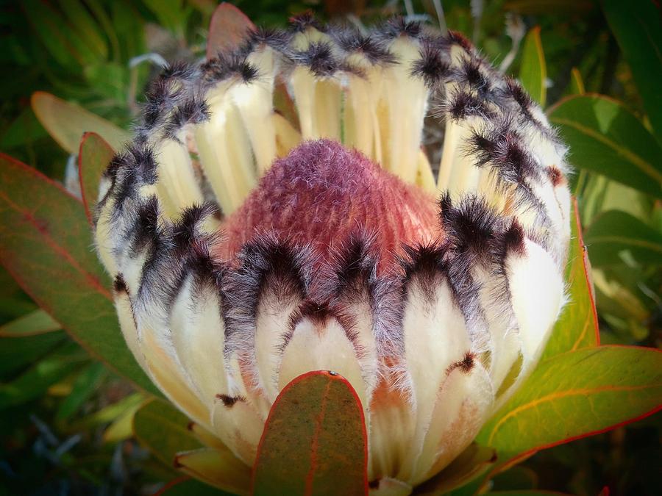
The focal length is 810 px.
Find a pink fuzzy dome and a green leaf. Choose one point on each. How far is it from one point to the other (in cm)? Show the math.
Pink fuzzy dome: at (332, 206), depth ≈ 16.2 cm
Green leaf: at (579, 301), depth ≈ 15.4 cm
Gap across the image ≈ 5.0 cm
Depth gap = 16.2 − 15.4 = 0.8 cm
Straight-line distance = √(gap across the image² + depth gap²) = √(5.0² + 0.8²) = 5.1 cm
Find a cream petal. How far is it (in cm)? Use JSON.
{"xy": [429, 351], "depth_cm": 12.7}
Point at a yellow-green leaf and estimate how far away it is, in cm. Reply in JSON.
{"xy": [73, 123], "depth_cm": 20.2}
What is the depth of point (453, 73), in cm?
16.0
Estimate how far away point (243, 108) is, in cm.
18.5
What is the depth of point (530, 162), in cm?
14.2
